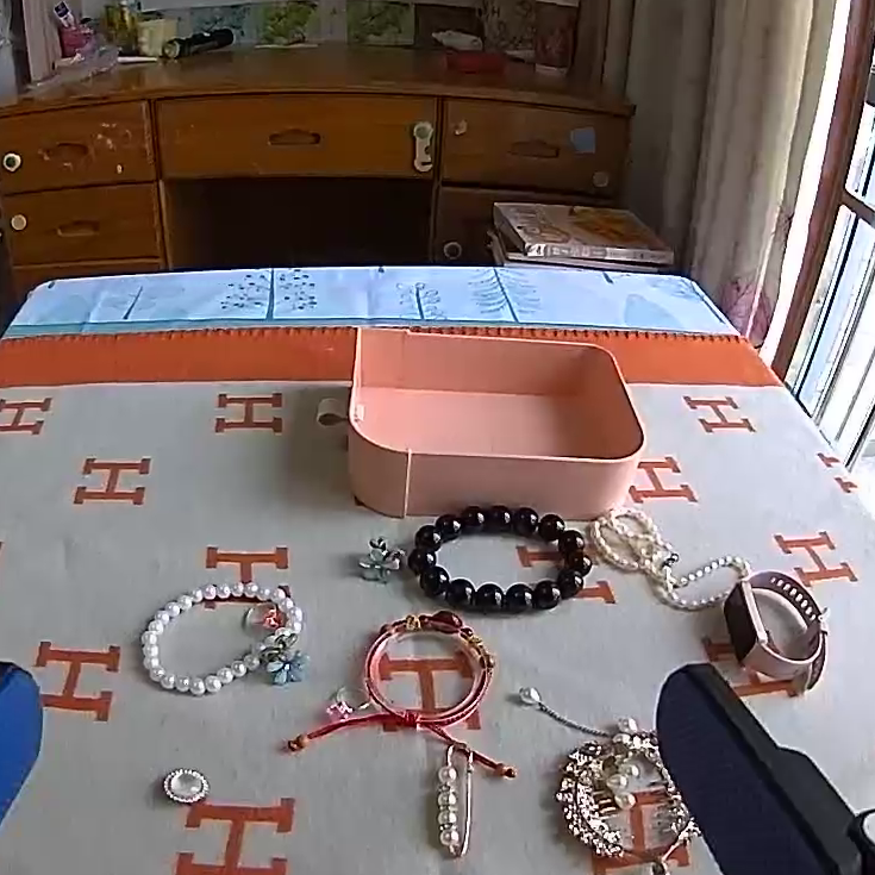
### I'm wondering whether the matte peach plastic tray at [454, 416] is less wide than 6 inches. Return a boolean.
False

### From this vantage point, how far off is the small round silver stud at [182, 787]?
Maybe 29.1 centimetres.

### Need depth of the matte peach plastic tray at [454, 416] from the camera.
Maybe 49.4 centimetres.

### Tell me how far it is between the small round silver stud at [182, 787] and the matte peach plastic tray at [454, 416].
Looks like 30.4 centimetres.

